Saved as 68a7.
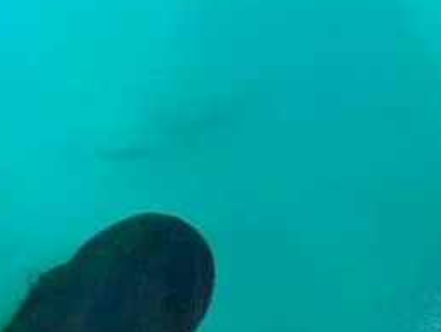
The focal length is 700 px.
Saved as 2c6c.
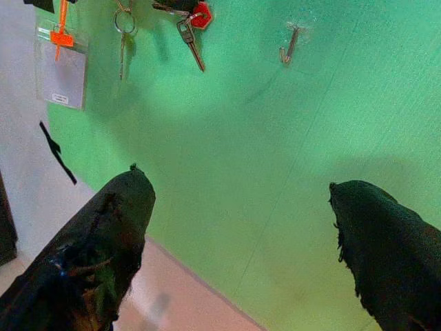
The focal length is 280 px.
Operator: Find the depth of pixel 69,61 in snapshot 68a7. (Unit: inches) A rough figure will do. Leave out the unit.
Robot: 4
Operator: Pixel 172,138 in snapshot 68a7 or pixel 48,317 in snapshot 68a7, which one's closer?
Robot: pixel 48,317 in snapshot 68a7
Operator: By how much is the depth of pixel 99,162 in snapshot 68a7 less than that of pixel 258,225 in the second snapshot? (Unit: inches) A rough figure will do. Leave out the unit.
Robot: 5
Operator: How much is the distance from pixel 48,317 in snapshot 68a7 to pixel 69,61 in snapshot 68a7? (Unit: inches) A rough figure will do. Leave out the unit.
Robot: 2
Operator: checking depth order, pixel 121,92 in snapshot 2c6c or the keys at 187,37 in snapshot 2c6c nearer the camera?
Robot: keys at 187,37 in snapshot 2c6c
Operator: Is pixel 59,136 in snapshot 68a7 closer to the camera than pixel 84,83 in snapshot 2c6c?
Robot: yes
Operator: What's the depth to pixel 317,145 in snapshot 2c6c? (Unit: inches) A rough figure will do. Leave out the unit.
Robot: 8
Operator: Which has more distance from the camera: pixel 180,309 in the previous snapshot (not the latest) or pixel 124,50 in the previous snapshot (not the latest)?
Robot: pixel 124,50 in the previous snapshot (not the latest)
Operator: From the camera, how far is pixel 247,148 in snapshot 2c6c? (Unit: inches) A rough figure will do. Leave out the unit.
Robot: 9
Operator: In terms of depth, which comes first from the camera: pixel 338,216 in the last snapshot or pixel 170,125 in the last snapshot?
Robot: pixel 338,216 in the last snapshot
